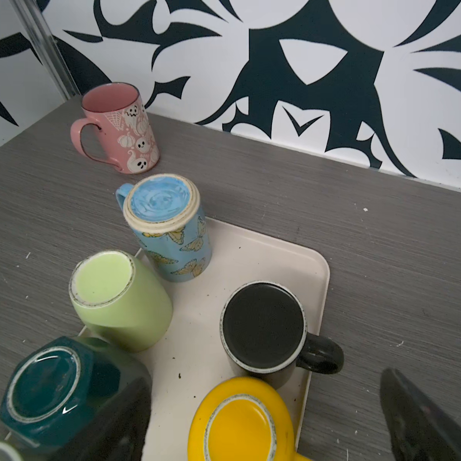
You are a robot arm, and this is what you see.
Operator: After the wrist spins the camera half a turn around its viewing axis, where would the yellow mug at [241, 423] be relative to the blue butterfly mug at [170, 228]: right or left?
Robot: left
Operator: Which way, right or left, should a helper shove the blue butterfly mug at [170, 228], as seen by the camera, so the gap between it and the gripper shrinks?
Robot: right
